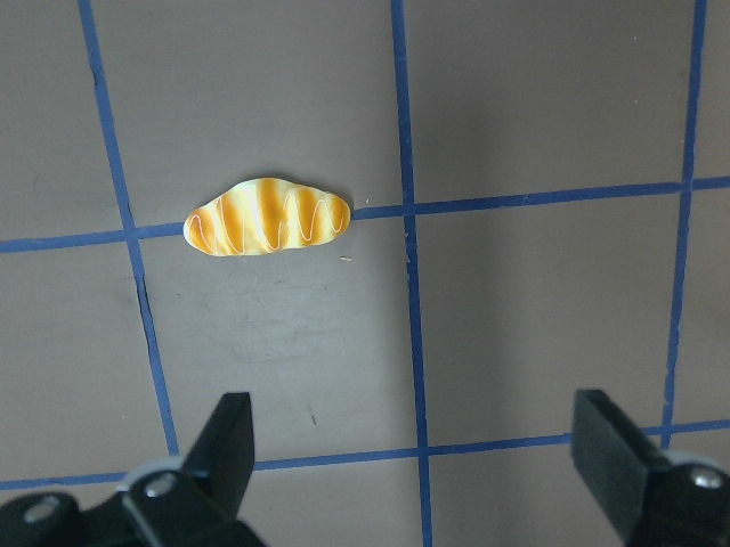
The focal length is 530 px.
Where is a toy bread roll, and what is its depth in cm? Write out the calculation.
Position in the image: (265, 215)
Opposite edges: (184, 226), (347, 205)
Size in pixels = sqrt((347 - 184)^2 + (226 - 205)^2) = 164 px
Actual size ≈ 13.3 cm
Depth = focal length * actual size / size in pixels = 530 * 13.3 / 164 = 43.0 cm
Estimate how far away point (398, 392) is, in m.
0.504
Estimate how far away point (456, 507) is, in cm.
54.1
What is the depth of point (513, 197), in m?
0.456
